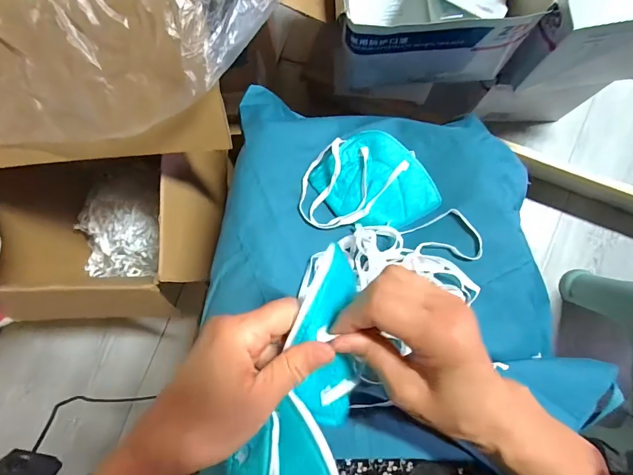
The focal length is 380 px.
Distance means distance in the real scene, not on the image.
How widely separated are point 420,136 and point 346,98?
38.3cm

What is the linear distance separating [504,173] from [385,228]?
15.0cm

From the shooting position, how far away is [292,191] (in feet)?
1.415

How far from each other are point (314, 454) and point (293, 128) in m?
0.355

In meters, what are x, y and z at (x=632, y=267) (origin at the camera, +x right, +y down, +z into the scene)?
(0.708, 0.066, 0.849)

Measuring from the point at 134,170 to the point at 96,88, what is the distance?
1.567ft

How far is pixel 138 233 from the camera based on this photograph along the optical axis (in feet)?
2.551

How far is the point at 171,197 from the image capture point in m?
0.590

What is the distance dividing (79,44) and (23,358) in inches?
33.76

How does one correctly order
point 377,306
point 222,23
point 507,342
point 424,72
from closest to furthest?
point 377,306 → point 507,342 → point 222,23 → point 424,72

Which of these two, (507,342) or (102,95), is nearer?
(507,342)

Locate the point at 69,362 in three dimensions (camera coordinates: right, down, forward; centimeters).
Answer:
(-60.9, 30.8, 93.4)

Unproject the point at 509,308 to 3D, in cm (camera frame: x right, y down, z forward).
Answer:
(19.5, 7.2, 38.3)

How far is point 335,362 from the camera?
27.6 centimetres

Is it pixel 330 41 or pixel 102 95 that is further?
pixel 330 41

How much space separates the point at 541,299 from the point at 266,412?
33.4 centimetres

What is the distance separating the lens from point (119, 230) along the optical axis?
764 mm

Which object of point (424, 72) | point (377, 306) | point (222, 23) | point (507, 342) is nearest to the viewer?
point (377, 306)

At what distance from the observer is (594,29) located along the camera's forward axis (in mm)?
449

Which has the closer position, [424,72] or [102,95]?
[102,95]

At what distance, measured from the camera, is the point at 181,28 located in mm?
412

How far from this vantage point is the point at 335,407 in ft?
0.883

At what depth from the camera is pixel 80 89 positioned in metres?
0.469
